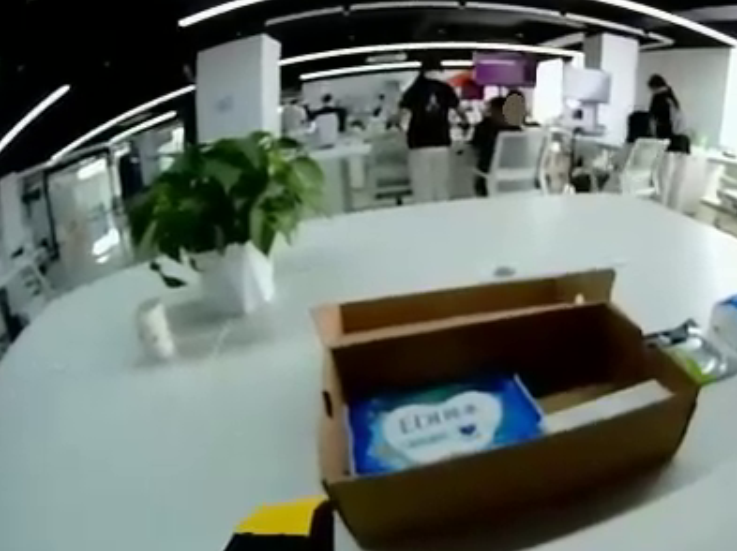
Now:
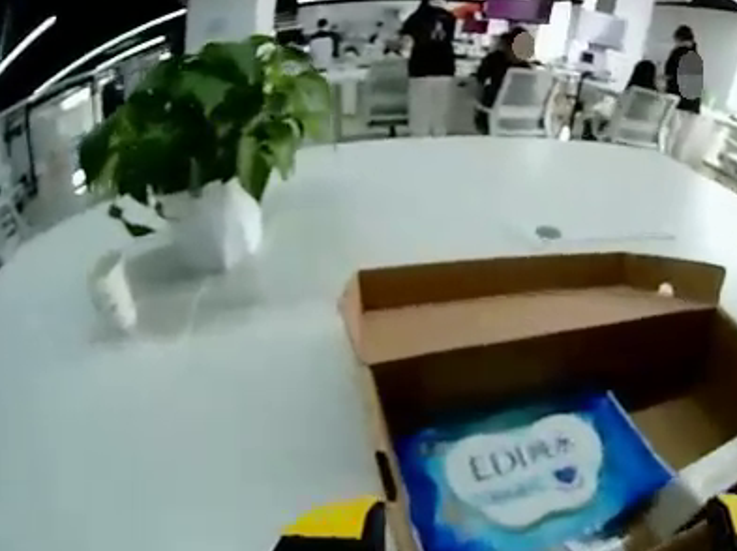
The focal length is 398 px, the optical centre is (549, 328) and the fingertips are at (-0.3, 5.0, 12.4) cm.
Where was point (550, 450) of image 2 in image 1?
[459, 413]
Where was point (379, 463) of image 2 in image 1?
[327, 407]
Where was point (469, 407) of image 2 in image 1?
[409, 387]
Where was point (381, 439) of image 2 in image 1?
[333, 395]
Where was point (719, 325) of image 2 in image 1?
[608, 316]
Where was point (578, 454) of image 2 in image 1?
[480, 416]
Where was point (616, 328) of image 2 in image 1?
[515, 321]
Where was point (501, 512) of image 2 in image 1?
[416, 453]
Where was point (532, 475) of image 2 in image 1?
[443, 429]
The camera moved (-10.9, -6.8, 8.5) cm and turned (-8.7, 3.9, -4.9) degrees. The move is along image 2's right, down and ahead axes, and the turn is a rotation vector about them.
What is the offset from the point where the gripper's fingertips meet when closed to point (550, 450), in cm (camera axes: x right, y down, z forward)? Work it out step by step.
In image 1: (459, 413)
Lens distortion: small
Corrected for the turn = (459, 413) rotated by (8.7, -3.9, 4.9) degrees = (428, 343)
Disparity in x = 428 - 550 = -122 px
Pixels from centre = 428 - 549 = -121 px
Depth = (focal length * move right - pixels from centre * move ahead) / disparity = (398 * (-10.9) - (-121) * 8.5) / (-122) = (-4338.2 - (-1028.5)) / (-122) = -3309.7 / (-122) = 27.1 cm
Right of the camera ~ 0.1 cm
Down from the camera ~ 8.6 cm
Offset = (right, down, depth) - fingertips = (0.1, 8.6, 27.1) - (-0.3, 5.0, 12.4) = (0.4, 3.6, 14.7) cm
If I closed now, would that point be between the fingertips? no
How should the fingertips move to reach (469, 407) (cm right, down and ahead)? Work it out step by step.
In image 1: (409, 387)
Lens distortion: too large to triangulate
Depth ~ 27.4 cm
Right of the camera ~ -5.6 cm
Down from the camera ~ 5.6 cm
Offset = (right, down, depth) - fingertips = (-5.6, 5.6, 27.4) - (-0.3, 5.0, 12.4) = (-5.3, 0.6, 15.0) cm
If I closed now, would that point be between the fingertips? no
